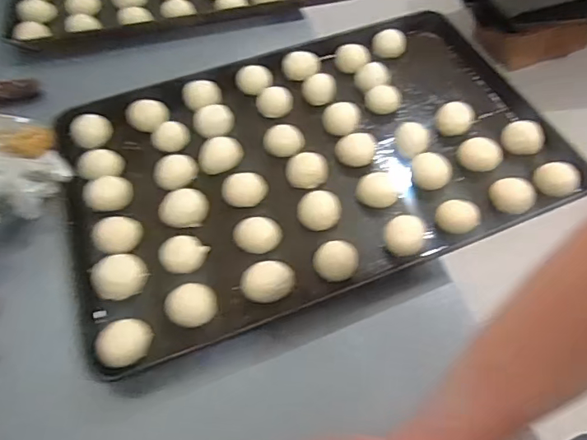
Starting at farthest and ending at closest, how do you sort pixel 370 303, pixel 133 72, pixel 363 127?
pixel 133 72 > pixel 363 127 > pixel 370 303

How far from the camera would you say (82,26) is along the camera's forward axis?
80.9 centimetres

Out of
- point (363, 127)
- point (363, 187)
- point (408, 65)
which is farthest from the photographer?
point (408, 65)

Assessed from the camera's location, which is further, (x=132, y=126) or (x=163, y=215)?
(x=132, y=126)

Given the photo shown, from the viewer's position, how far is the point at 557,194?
1.929 feet

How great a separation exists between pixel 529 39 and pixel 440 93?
1.367 meters

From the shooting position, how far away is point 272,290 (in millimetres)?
530

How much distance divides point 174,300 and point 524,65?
178.5 centimetres

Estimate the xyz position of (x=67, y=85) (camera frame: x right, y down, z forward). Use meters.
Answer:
(-0.338, -0.203, 0.779)

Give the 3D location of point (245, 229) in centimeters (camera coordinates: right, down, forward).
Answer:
(-5.3, 1.1, 58.0)

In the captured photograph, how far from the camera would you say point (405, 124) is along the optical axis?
2.226ft

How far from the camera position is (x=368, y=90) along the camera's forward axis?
0.694m

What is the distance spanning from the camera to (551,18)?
5.242 ft

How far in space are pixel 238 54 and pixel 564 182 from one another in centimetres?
55.3

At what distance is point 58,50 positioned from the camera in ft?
2.618

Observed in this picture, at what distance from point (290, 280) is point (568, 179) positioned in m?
0.353

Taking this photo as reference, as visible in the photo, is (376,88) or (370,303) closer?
(370,303)

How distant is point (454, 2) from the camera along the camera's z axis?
2.537 m

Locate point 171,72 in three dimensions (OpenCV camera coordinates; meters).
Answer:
(-0.200, -0.244, 0.846)

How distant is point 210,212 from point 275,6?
0.414 metres

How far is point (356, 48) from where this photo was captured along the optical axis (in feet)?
2.429

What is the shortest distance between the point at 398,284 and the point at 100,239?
0.337 metres
